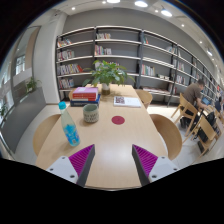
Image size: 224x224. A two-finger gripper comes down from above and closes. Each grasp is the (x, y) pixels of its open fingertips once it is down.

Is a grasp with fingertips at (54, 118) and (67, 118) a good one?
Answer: No

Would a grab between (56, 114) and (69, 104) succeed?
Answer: Yes

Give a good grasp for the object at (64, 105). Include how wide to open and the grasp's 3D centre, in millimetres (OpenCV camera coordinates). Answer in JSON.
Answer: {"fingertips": [[56, 110], [68, 110]], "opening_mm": 55, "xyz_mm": [-193, -4, 298]}

